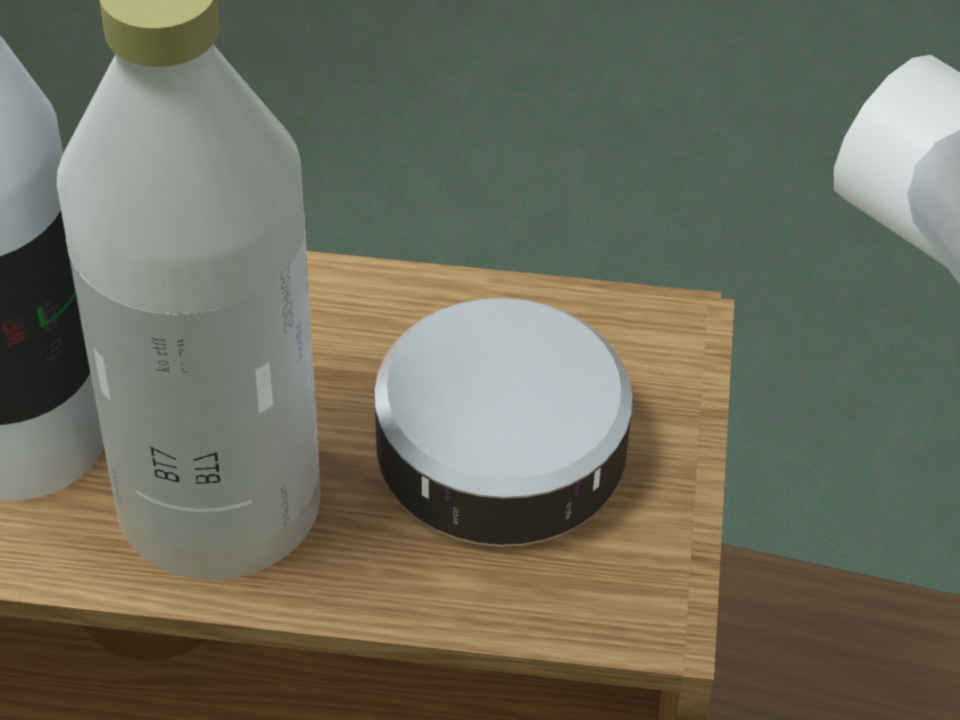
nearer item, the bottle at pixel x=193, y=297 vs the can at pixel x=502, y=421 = bottle
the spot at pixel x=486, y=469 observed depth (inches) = 26.7
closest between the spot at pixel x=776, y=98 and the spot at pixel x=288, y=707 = spot at pixel x=288, y=707
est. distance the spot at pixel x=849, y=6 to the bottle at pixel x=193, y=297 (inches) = 85.5
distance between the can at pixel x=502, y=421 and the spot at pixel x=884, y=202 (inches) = 6.6
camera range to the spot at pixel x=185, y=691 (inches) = 32.7
